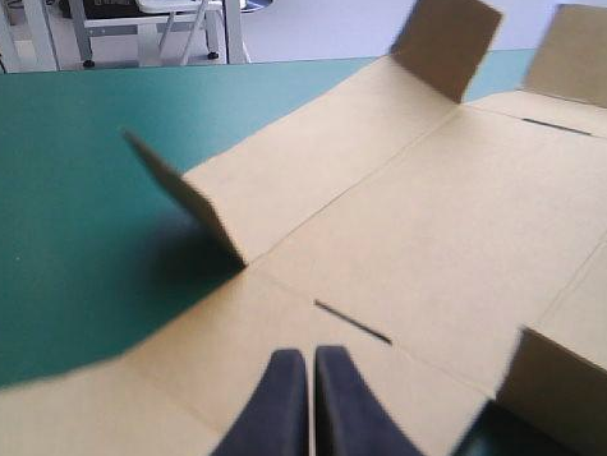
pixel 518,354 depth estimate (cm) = 31.0
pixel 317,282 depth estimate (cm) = 40.8
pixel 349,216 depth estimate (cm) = 45.9
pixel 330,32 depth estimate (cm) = 295.4
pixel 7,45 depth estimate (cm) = 203.9
